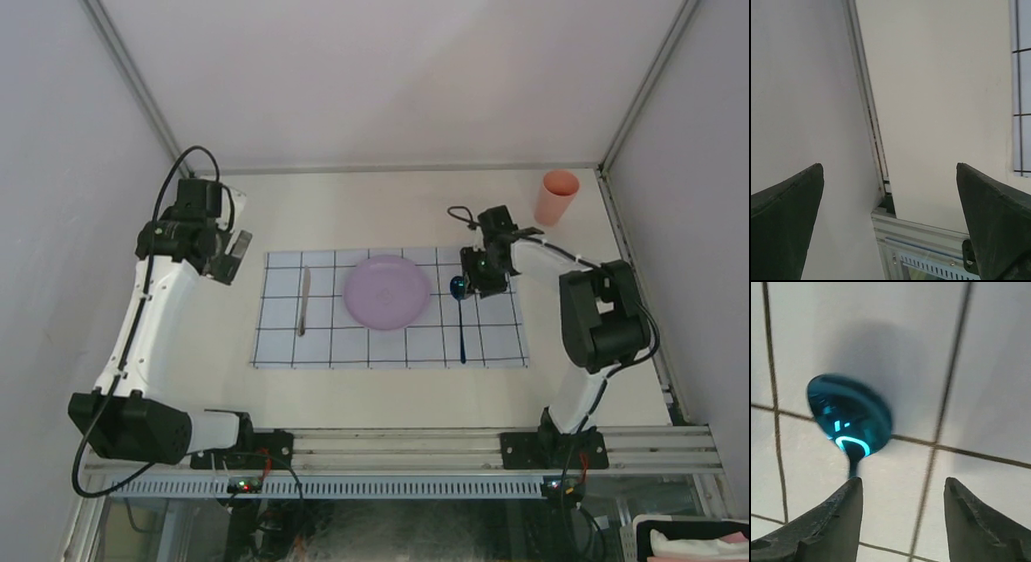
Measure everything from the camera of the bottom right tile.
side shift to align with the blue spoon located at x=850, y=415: 2.1 centimeters to the left
